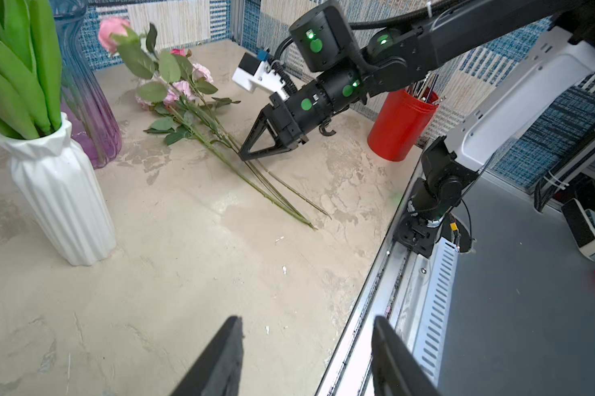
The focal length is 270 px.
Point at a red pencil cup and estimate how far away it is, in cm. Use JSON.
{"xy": [404, 118], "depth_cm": 59.5}
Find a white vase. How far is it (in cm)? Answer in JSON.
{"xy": [51, 169], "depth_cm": 24.3}
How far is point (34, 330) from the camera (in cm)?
28.5
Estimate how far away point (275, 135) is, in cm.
40.3
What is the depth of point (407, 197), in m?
0.582
